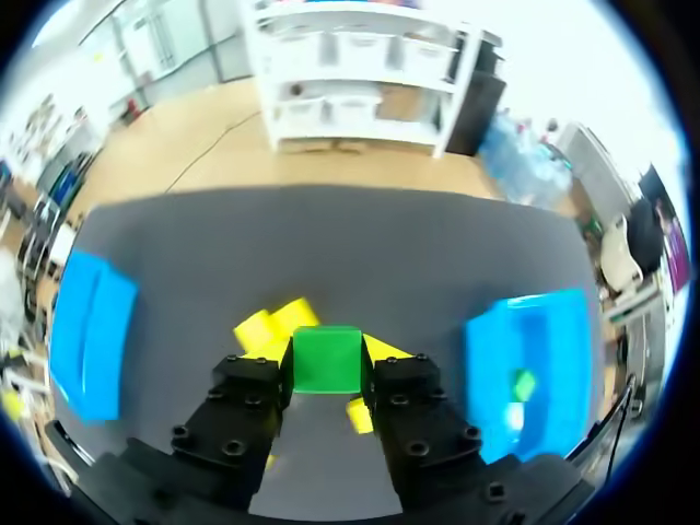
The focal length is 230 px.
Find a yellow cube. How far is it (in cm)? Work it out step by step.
Location: (298, 314)
Endpoints: (275, 325), (312, 310)
Size in the image = √((312 - 275)² + (325 - 310)²) = 40 px
Actual size ≈ 3.7 cm
Distance from the camera = focal length × actual size / size in the image = 230 × 3.7 / 40 = 21.3 cm
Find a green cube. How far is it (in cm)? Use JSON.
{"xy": [326, 350], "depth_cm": 10.5}
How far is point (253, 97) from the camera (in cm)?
188.3
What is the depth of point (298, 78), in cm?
95.5
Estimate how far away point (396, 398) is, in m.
0.07
